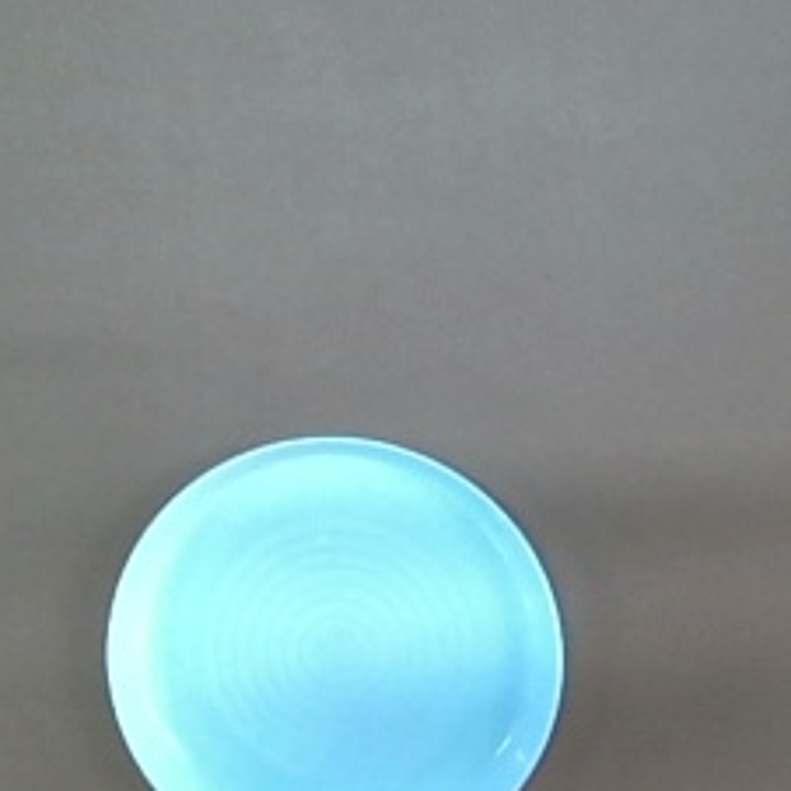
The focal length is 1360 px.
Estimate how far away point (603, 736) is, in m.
0.575
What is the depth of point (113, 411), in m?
0.551
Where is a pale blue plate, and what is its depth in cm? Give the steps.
Position in the image: (334, 659)
Edges: (106, 656), (561, 656)
Apparent span = 561 - 106 = 455 px
Actual span ≈ 18.8 cm
Depth = focal length × actual span / apparent span = 1360 × 18.8 / 455 = 56.2 cm
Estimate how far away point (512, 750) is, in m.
0.568
